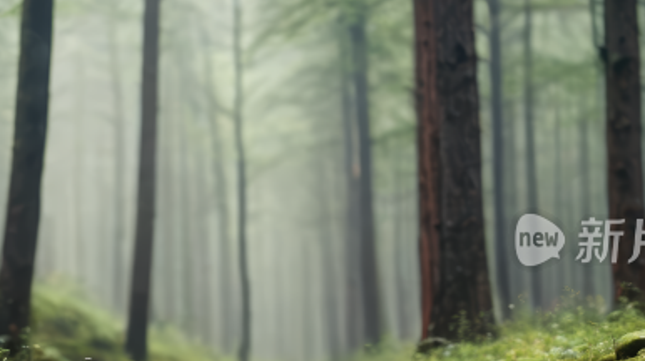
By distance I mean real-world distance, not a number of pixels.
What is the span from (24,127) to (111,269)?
96.1ft

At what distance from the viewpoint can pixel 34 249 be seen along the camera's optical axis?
10427 mm

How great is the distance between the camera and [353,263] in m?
28.4

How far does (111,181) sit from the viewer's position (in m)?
39.5

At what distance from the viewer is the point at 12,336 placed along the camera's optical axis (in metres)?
9.71

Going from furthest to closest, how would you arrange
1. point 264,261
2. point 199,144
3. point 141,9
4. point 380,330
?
point 264,261
point 199,144
point 141,9
point 380,330

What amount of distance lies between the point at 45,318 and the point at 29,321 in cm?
427

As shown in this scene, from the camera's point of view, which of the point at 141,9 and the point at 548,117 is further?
the point at 548,117

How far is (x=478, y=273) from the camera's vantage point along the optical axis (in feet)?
35.0

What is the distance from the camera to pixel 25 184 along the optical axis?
10.4 metres

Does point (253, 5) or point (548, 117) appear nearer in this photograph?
point (253, 5)

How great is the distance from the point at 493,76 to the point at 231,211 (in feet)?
70.7

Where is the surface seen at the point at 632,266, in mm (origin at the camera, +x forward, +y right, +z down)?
(9924, 3851, 1114)

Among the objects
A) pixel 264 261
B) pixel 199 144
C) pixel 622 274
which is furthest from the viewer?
pixel 264 261

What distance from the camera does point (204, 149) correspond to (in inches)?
1261

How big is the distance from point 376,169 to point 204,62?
7.94 metres

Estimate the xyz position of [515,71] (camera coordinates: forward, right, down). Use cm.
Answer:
(2306, 553, -315)

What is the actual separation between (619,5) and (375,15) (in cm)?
1055

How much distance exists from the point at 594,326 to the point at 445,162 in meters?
3.73

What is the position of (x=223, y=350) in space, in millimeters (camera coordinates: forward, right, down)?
(36922, -5086, 8660)

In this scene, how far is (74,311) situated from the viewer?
16.0 m

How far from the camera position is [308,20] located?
19849 millimetres
